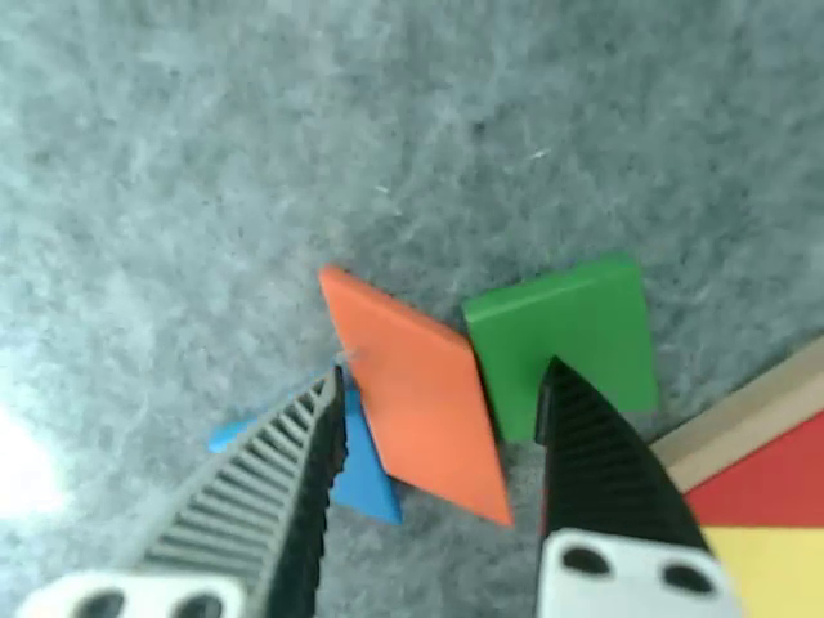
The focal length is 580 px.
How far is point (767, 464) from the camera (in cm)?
12.0
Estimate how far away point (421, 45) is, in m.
0.09
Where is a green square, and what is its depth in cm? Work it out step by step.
Position in the image: (567, 328)
Opposite edges: (484, 375), (650, 327)
Span in pixels = √((650 − 484)² + (375 − 327)²) = 173 px
True span ≈ 3.0 cm
Distance = focal length × true span / span in pixels = 580 × 3.0 / 173 = 10.1 cm
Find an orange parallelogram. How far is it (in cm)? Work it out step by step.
Position in the image: (412, 388)
Opposite edges: (365, 413), (478, 375)
Span in pixels = √((478 − 365)² + (413 − 375)²) = 119 px
True span ≈ 2.2 cm
Distance = focal length × true span / span in pixels = 580 × 2.2 / 119 = 10.7 cm
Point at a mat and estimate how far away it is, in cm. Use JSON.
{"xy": [195, 155], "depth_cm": 9.7}
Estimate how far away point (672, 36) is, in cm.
9.0
